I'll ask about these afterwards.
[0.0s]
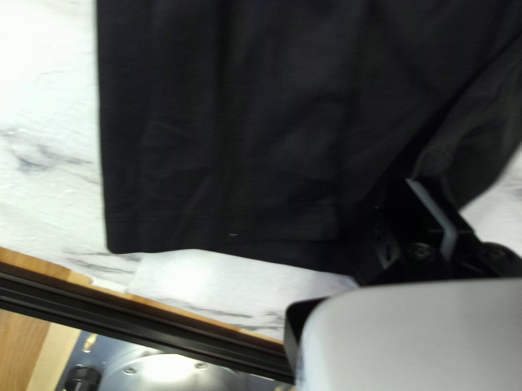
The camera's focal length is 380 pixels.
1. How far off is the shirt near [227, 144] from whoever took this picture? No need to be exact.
approximately 8in
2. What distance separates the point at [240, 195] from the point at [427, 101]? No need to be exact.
approximately 4in
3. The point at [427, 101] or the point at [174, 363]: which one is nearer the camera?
the point at [427, 101]
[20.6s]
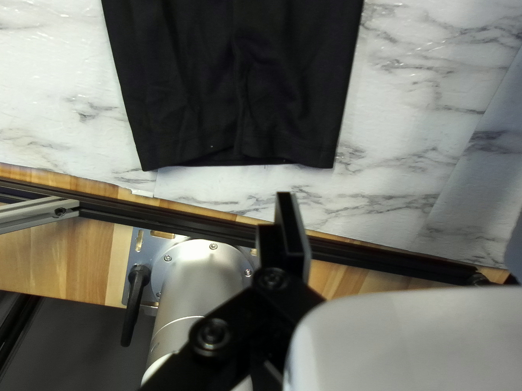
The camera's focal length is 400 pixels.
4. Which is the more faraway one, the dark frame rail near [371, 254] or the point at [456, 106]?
the dark frame rail near [371, 254]
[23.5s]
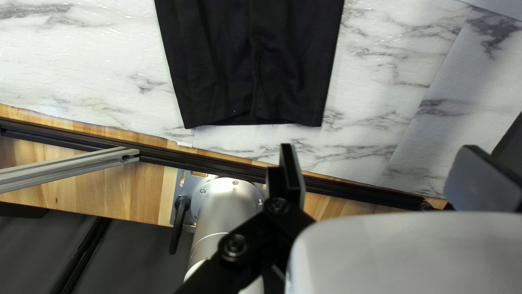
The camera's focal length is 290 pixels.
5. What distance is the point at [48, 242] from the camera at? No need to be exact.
approximately 32in
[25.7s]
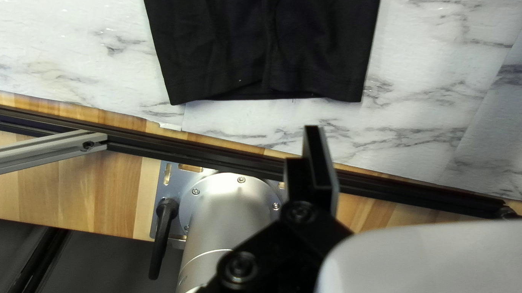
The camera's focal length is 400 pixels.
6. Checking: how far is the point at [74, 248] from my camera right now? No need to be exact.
approximately 36in
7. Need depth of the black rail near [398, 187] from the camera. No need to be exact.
approximately 19in
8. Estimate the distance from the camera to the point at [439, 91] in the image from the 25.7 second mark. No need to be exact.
approximately 16in
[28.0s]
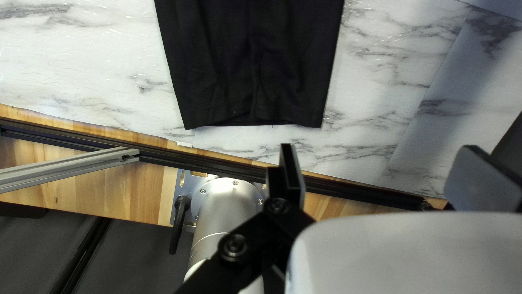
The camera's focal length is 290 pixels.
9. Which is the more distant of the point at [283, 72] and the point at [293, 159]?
the point at [283, 72]
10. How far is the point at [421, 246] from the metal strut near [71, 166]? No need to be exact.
approximately 16in
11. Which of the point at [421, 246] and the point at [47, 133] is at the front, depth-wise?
the point at [421, 246]
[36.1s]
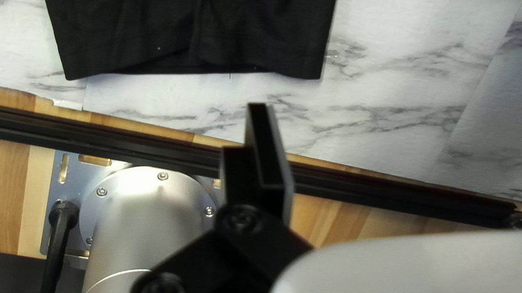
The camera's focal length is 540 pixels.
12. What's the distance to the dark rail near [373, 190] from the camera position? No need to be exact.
approximately 19in
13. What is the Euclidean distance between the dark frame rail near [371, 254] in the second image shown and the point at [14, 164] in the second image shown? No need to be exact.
approximately 16in
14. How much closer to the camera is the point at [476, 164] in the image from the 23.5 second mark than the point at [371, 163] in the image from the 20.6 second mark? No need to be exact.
12in
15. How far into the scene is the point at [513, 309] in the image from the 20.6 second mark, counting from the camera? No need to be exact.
approximately 3in
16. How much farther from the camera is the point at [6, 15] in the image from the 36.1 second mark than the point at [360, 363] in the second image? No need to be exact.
12in
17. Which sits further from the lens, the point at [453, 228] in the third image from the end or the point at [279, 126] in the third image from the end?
the point at [279, 126] in the third image from the end
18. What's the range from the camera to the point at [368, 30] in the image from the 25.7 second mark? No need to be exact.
approximately 15in
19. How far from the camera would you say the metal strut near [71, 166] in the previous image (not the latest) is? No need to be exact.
approximately 14in
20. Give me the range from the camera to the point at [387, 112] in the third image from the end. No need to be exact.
approximately 17in
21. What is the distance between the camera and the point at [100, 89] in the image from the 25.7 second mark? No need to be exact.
approximately 16in
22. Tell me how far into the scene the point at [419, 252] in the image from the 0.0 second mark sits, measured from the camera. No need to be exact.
approximately 5in
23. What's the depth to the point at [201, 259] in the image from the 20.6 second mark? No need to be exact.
approximately 17in
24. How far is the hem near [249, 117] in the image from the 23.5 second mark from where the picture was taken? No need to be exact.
approximately 16in
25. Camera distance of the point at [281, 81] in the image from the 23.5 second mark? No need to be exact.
approximately 15in
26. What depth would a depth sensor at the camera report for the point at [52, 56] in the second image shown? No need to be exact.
approximately 14in
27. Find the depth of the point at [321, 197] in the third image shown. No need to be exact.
approximately 20in
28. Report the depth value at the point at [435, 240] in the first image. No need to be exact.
approximately 5in
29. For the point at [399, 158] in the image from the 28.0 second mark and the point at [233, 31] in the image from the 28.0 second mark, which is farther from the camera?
the point at [399, 158] in the image from the 28.0 second mark
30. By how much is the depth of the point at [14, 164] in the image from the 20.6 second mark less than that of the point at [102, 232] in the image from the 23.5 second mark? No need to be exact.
20in
